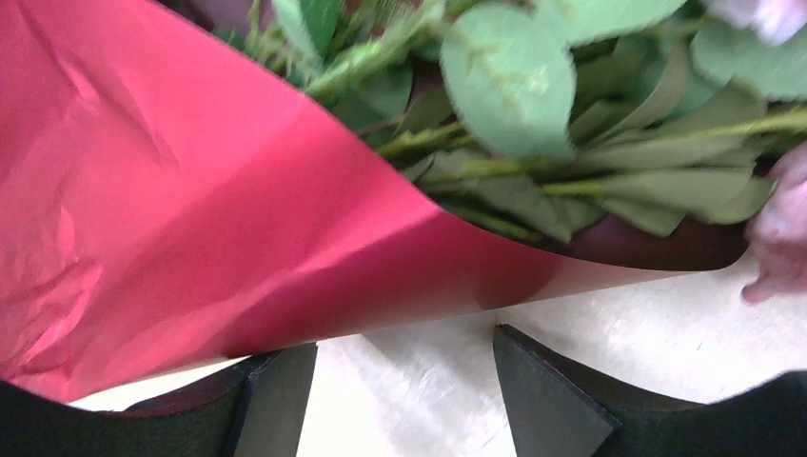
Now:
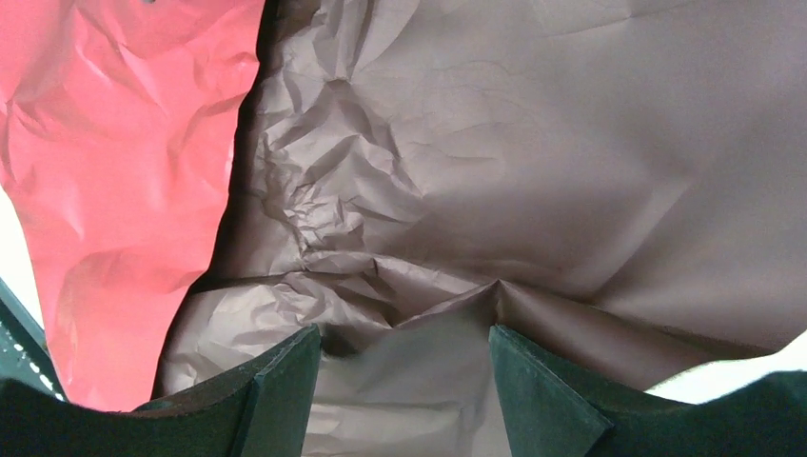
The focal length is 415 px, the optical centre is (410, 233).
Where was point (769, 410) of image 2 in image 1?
on the gripper
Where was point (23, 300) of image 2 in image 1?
out of view
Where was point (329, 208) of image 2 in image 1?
hidden
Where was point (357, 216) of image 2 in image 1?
hidden
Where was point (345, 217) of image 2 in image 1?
hidden
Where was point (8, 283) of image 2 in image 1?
out of view
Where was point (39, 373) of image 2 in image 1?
out of view
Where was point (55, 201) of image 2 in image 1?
out of view
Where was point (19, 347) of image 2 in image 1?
out of view
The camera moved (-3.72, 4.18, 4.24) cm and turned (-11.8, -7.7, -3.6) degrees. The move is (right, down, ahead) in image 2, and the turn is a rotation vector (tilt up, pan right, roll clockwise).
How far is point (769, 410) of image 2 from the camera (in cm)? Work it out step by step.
Same point in image 1: it moves with the camera, so can't triangulate
Estimated depth ≈ 3.9 cm
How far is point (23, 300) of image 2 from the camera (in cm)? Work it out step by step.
Same point in image 1: out of view, so can't triangulate
Estimated depth ≈ 29.7 cm
